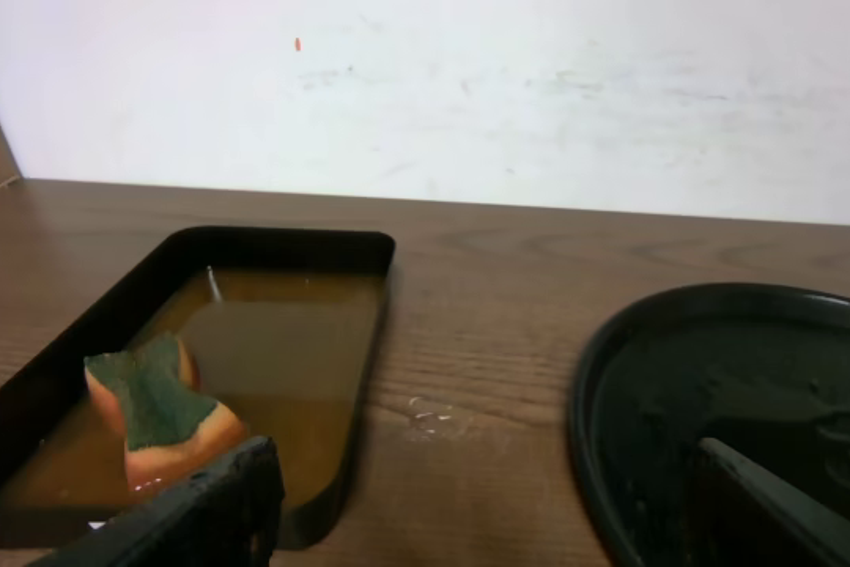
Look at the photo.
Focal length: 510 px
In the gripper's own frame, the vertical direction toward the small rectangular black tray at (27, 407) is down.
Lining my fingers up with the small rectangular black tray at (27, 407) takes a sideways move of 25.0 centimeters to the left.
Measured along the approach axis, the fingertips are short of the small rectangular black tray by 14.8 centimeters.
